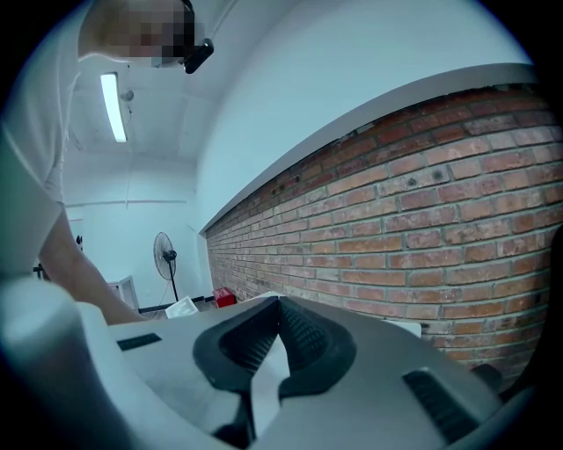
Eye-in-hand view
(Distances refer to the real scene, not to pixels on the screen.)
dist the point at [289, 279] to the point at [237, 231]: 69.6 cm
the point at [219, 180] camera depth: 112.9 cm
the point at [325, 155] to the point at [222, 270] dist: 172.9 cm
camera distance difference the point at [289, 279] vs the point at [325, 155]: 18.6 cm
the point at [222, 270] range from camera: 163.5 cm
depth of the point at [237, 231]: 117.6 cm
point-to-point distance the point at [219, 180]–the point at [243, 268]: 83.2 cm
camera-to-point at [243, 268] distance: 112.9 cm
